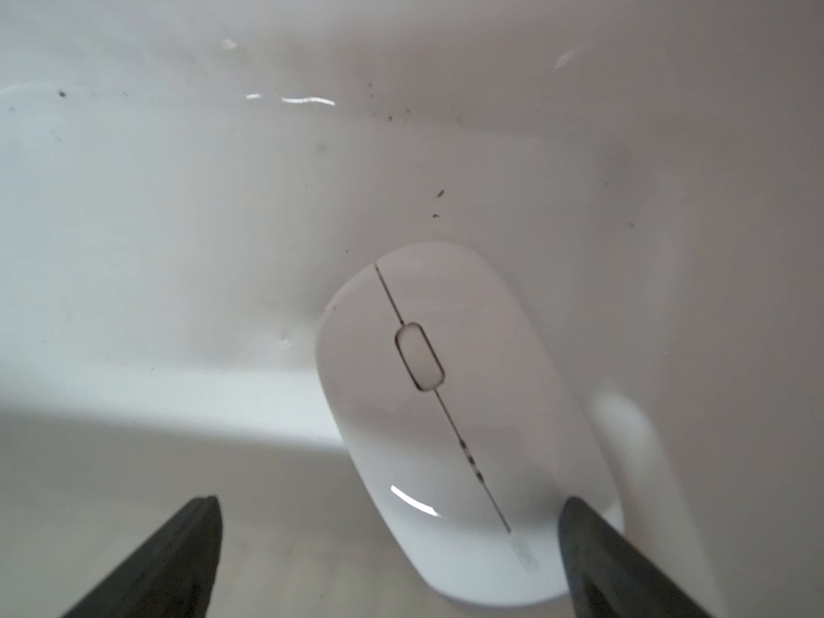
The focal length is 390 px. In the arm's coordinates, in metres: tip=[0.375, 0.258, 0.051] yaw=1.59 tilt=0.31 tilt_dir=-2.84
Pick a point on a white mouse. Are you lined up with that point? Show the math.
White mouse: pixel (465, 428)
Where the gripper would land: (394, 495)
Offset right in the image: about 0.017 m
Offset up in the image: about 0.019 m
Image right, in the arm's axes = (cos(yaw), sin(yaw)) = (cos(1.59), sin(1.59)) = (-0.019, 1.000)
Image up, in the arm's axes = (-sin(yaw), cos(yaw)) = (-1.000, -0.019)
Move = offset right * image right + offset up * image up = 0.017 * (-0.019, 1.000) + 0.019 * (-1.000, -0.019) = (-0.019, 0.017) m
Goal = tip + move = (0.375, 0.258) + (-0.019, 0.017) = (0.356, 0.275) m
Length of the move = sqrt((-0.019)^2 + 0.017^2) = 0.025 m
Lined up (within 0.02 m)? 0.025 >= 0.02, so no
